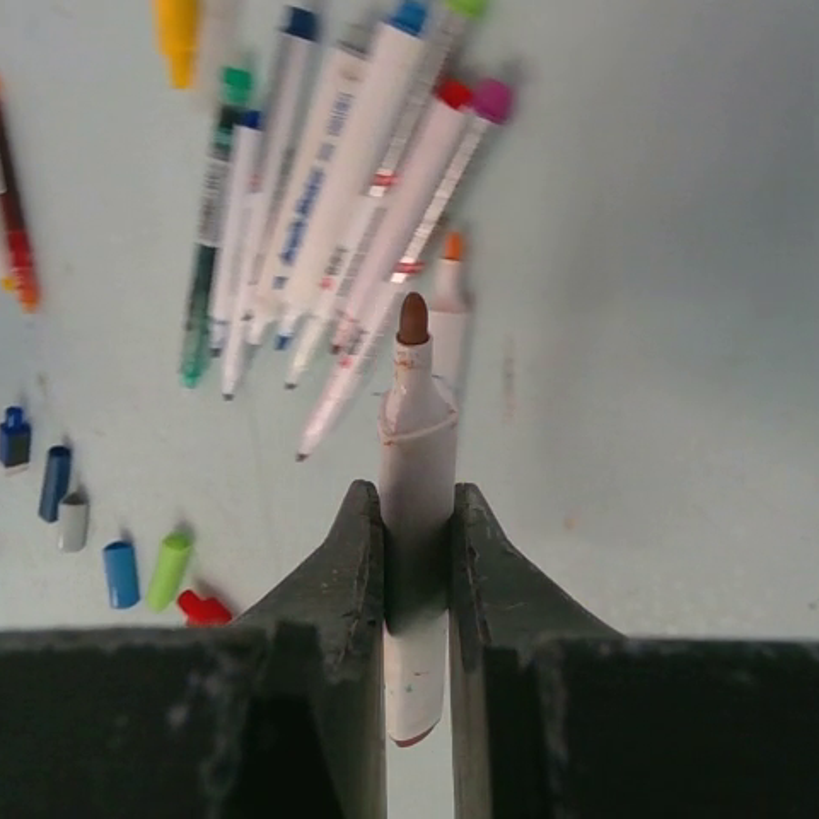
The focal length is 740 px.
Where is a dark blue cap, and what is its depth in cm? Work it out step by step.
Pixel: (118, 555)
Edge pixels: (116, 541), (126, 607)
Apparent size = √((126 − 116)² + (607 − 541)²) = 67 px
Physical size ≈ 3.2 cm
Distance from the camera = focal length × physical size ÷ apparent size = 740 × 3.2 ÷ 67 = 35.3 cm
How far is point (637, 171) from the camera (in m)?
0.17
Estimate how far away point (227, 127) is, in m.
0.24
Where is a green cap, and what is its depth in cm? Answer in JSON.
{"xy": [174, 553], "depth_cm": 30.5}
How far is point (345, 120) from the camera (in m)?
0.21
